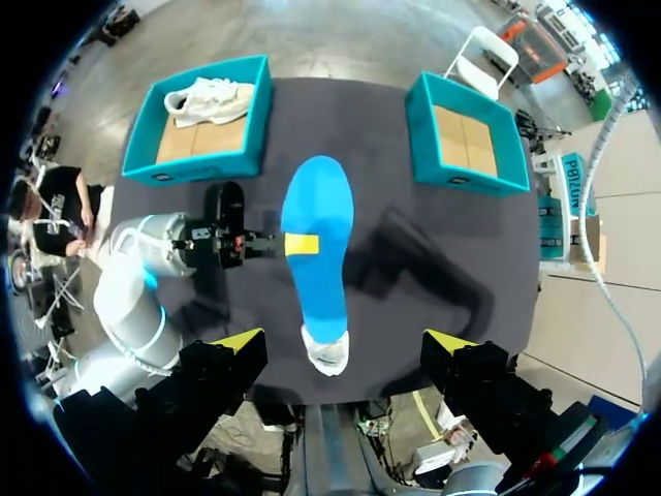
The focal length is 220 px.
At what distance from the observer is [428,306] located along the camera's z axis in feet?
1.884

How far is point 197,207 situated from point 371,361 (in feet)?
2.064

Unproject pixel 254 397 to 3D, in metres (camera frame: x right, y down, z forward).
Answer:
(-0.270, 0.427, 0.505)

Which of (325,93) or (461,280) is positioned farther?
(461,280)

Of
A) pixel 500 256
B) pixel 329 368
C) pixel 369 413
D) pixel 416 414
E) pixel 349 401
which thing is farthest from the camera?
pixel 416 414

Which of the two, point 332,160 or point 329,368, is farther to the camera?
point 329,368

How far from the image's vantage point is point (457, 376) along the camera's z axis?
0.071 m

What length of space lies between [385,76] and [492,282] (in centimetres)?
177.8

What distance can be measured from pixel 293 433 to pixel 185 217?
1.358 metres

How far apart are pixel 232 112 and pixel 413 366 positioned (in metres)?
0.888

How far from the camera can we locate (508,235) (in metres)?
0.620

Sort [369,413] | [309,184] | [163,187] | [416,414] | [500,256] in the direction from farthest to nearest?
[416,414]
[369,413]
[500,256]
[163,187]
[309,184]

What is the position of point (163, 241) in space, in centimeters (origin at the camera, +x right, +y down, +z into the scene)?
(-23.4, -1.7, 20.8)

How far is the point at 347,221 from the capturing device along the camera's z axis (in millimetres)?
264

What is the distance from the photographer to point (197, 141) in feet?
1.463

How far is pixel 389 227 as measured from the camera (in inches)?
21.49

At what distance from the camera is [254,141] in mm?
400

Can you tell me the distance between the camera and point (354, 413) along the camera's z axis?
0.949 metres

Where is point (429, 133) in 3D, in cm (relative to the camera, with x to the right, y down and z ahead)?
(20.2, -28.9, 43.8)

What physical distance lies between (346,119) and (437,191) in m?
0.326

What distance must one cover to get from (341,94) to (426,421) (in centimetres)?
239.1

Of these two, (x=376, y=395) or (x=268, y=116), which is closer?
(x=268, y=116)

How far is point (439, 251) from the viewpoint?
0.572 m
